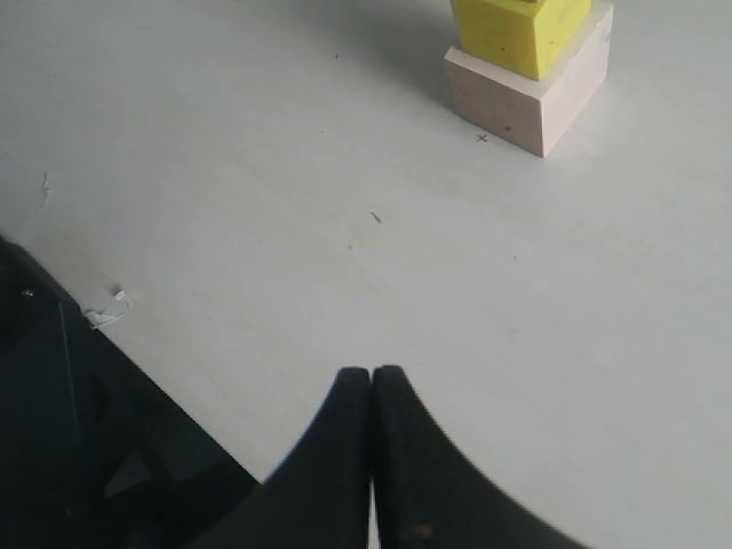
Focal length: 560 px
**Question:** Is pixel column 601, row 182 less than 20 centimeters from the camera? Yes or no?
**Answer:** No.

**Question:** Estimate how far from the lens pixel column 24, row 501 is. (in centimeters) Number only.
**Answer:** 50.9

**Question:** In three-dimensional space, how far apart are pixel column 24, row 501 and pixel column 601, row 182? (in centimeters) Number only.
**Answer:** 55.9

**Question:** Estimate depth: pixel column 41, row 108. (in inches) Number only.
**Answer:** 25.2

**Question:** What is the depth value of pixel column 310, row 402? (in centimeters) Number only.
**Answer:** 43.1

